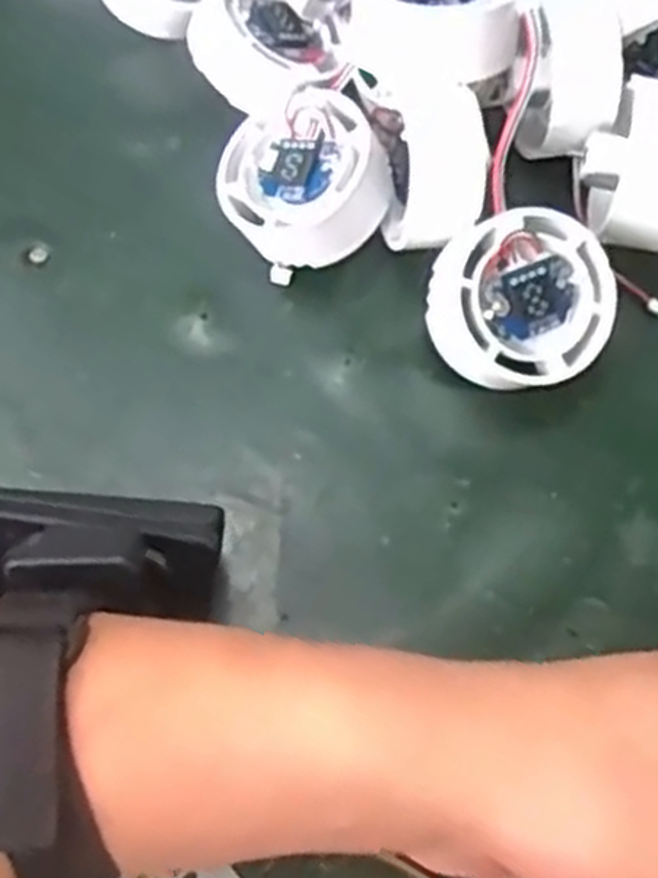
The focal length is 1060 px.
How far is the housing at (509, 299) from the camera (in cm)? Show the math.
Endpoints: (425, 298), (618, 298)
Real span ≈ 6.2 cm
Apparent span = 618 - 425 = 193 px
Depth = focal length · real span / apparent span = 1060 · 6.2 / 193 = 34.1 cm
